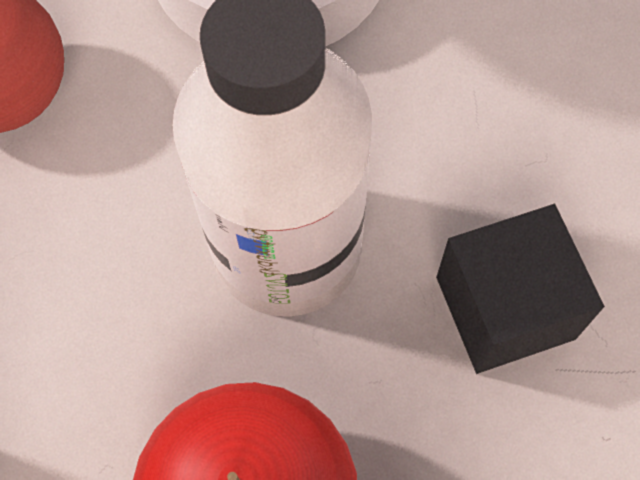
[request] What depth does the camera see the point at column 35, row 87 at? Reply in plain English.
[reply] Measured from the camera, the point at column 35, row 87 is 33.6 cm away.
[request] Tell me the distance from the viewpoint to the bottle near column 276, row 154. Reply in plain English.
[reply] The distance from the camera to the bottle near column 276, row 154 comes out to 24.0 cm.
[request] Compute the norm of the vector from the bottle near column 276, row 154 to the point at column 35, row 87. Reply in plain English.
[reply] The real-world distance between the bottle near column 276, row 154 and the point at column 35, row 87 is approximately 13.6 cm.
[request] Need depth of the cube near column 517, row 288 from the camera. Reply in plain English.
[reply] From the viewpoint of this photo, the cube near column 517, row 288 is 30.1 cm away.
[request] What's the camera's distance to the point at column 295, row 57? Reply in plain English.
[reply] The distance from the camera to the point at column 295, row 57 comes out to 22.0 cm.
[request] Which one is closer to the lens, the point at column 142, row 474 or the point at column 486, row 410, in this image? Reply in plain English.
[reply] Of the point at column 142, row 474 and the point at column 486, row 410, the one in front from the camera's view is the point at column 142, row 474.
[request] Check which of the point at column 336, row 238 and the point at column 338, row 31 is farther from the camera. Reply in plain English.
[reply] Checking the point at column 336, row 238 against the point at column 338, row 31, the farther from the camera turns out to be the point at column 338, row 31.
